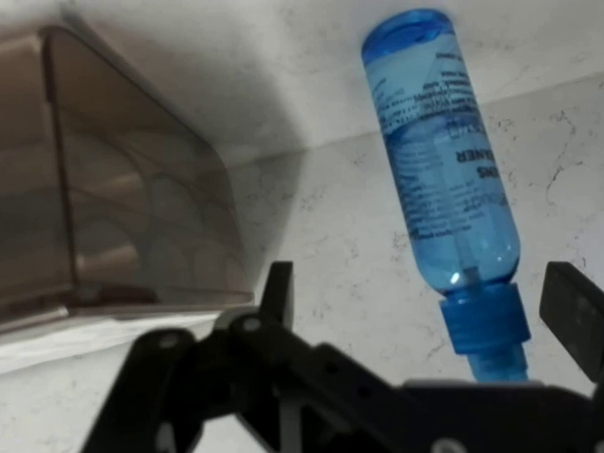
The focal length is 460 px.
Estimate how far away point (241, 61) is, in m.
0.152
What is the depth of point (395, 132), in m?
0.145
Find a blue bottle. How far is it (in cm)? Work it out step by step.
Position in the image: (450, 182)
Opposite edges: (403, 215), (503, 184)
Apparent size = sqrt((503 - 403)^2 + (215 - 184)^2) = 105 px
Actual size: about 3.1 cm
Distance from the camera = focal length * actual size / apparent size = 460 * 3.1 / 105 = 13.6 cm
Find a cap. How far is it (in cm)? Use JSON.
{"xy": [486, 317], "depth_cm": 13.4}
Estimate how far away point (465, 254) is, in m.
0.134
